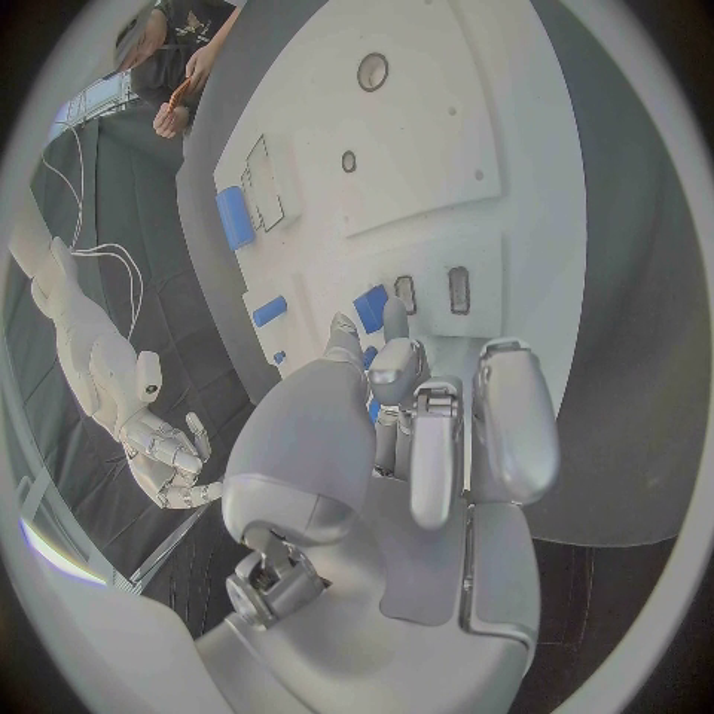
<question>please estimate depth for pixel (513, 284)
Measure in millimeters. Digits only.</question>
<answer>95</answer>
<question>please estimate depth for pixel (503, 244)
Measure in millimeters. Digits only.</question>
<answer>89</answer>
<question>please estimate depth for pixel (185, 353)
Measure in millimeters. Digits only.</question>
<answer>764</answer>
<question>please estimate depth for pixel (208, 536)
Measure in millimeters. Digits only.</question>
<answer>674</answer>
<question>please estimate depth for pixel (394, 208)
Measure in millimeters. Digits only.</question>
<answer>111</answer>
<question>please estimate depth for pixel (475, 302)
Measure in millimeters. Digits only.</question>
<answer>108</answer>
